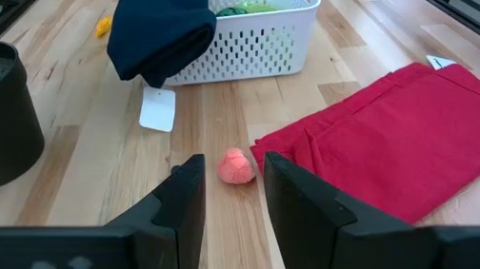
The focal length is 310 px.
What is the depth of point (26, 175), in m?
0.293
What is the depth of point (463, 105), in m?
0.290
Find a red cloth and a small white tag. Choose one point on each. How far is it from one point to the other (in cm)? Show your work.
Red cloth: at (403, 143), depth ~ 26.6 cm
Small white tag: at (157, 115), depth ~ 32.3 cm
Gap across the image ~ 22.3 cm
Depth gap = 32.3 - 26.6 = 5.7 cm
Total distance = sqrt(gap across the image**2 + depth gap**2) = sqrt(22.3**2 + 5.7**2) = 23.0 cm
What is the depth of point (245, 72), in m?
0.365
